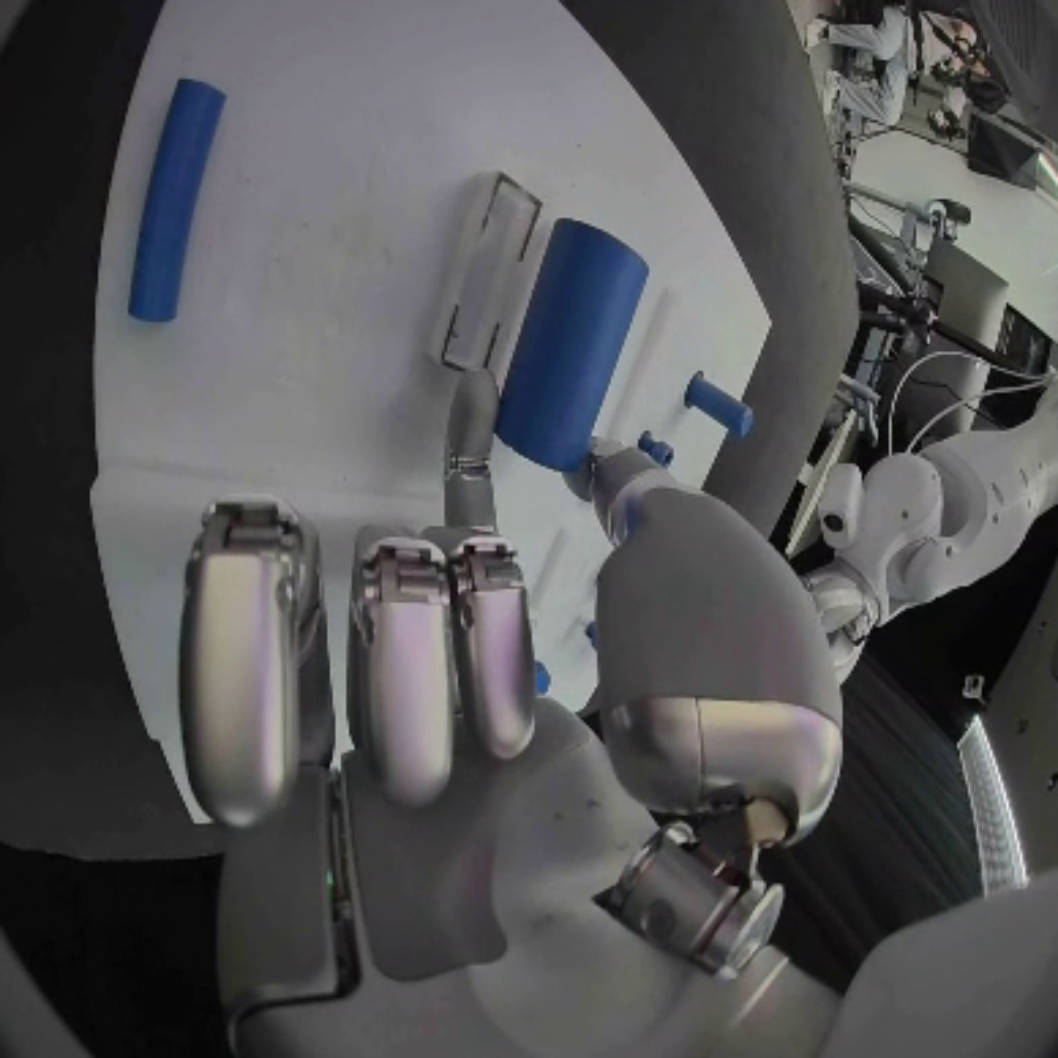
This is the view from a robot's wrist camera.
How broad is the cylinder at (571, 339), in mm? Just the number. 31
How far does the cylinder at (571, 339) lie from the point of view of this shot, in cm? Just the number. 11
